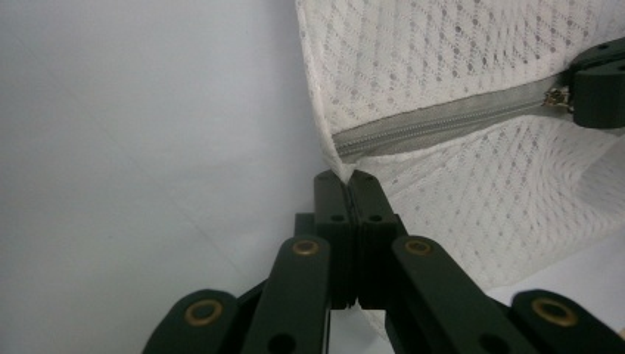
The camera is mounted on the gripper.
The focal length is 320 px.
viewer distance to the spot at (428, 193) (centimeters) = 12.6
viewer distance to the spot at (320, 220) (centimeters) = 8.0
viewer distance to the spot at (319, 95) (centimeters) = 11.5
viewer distance to the spot at (479, 165) (centimeters) = 14.1
viewer distance to the spot at (233, 142) (centimeters) = 12.0
viewer distance to the spot at (581, 165) (centimeters) = 17.1
depth to the spot at (385, 250) (centimeters) = 7.5
true distance the spot at (319, 95) to the spot at (581, 165) (centimeters) = 15.6
